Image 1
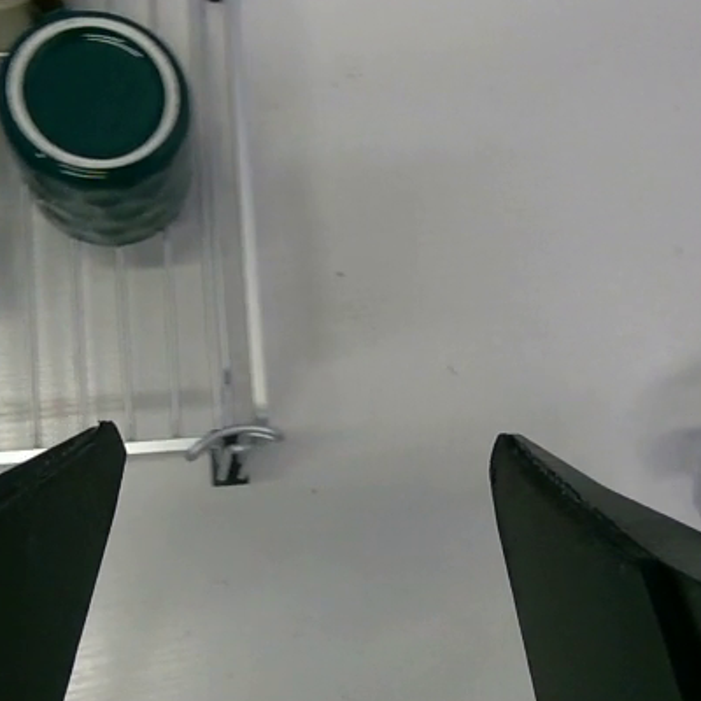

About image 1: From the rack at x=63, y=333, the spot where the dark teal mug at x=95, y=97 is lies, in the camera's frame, 6 cm to the right, 10 cm up and 11 cm back.
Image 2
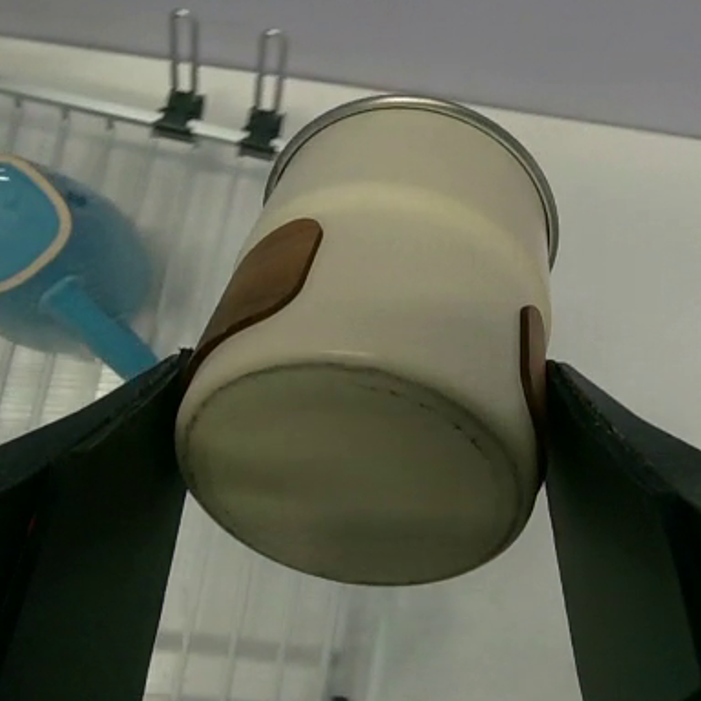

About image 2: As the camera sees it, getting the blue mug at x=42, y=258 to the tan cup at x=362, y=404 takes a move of 13 cm to the right, 3 cm down and 16 cm back.
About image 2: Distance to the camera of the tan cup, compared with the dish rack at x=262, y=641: closer.
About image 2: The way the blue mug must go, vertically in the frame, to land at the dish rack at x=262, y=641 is down.
